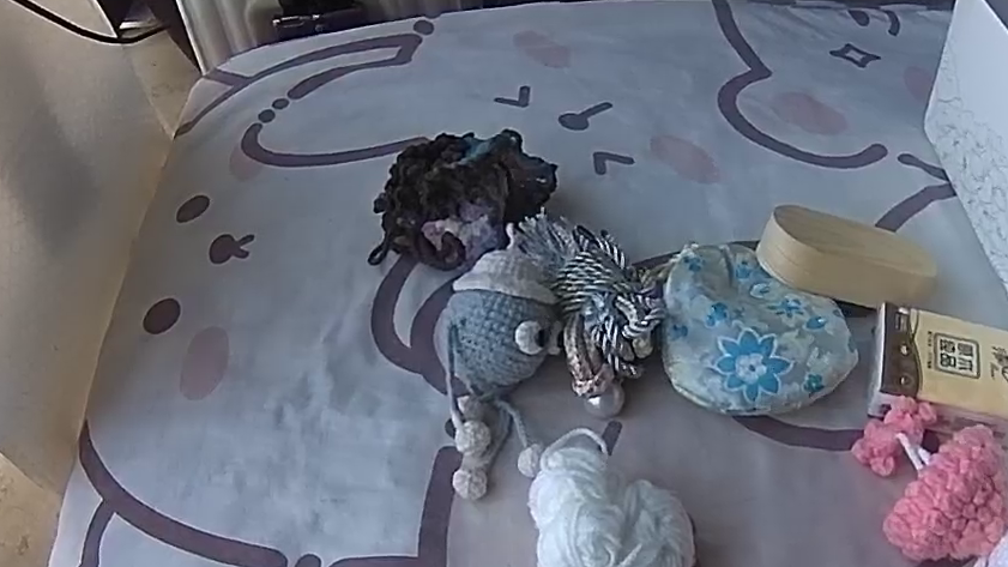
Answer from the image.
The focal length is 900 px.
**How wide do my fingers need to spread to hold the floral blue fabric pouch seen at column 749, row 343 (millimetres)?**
~85mm

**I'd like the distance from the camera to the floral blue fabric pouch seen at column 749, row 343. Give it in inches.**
~15.1in

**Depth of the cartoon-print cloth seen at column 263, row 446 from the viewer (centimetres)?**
~40.4cm

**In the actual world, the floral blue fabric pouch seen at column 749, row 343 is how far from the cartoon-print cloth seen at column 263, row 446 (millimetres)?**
~227mm

